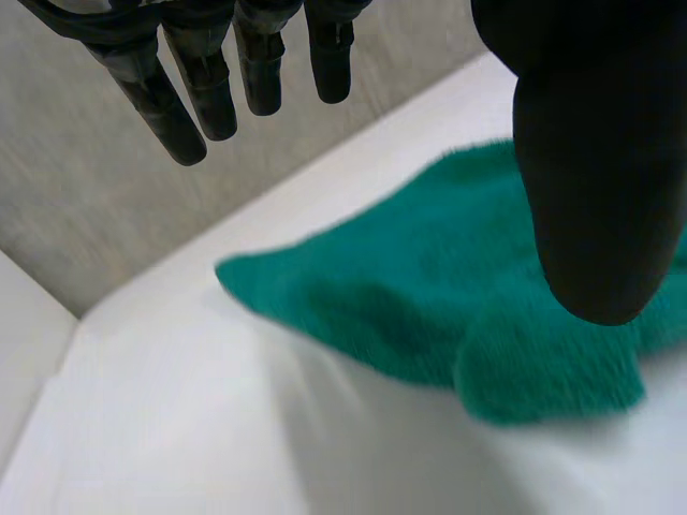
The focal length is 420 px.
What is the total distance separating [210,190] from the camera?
0.612 metres

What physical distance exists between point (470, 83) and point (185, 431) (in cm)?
52.9

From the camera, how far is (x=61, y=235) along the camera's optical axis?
22.37 inches

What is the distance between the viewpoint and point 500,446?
0.177 metres

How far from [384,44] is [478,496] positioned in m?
0.591

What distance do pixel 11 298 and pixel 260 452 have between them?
0.451 m

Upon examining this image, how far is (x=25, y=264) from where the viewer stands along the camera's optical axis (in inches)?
22.23

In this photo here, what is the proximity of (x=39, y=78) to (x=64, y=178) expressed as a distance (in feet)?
0.389

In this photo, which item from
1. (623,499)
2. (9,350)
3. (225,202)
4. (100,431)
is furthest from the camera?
(225,202)

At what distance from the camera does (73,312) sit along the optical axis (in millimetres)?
617

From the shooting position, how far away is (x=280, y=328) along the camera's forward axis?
12.93 inches

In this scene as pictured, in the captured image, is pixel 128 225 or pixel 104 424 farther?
pixel 128 225

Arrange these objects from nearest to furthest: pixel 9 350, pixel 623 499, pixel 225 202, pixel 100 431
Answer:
pixel 623 499 < pixel 100 431 < pixel 9 350 < pixel 225 202

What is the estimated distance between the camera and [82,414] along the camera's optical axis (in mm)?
381

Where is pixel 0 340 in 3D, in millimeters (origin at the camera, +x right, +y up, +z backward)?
(-380, -88, -461)

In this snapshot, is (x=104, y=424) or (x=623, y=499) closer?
(x=623, y=499)

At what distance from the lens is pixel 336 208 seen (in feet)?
1.525

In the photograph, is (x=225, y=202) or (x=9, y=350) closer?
(x=9, y=350)

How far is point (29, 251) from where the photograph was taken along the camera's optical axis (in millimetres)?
561

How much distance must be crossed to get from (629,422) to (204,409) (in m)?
0.255

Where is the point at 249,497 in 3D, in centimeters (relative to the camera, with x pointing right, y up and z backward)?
(-5.0, -12.5, -22.2)

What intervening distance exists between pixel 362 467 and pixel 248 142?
0.500 m

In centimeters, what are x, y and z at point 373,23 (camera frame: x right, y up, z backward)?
(3.9, 32.9, -57.8)
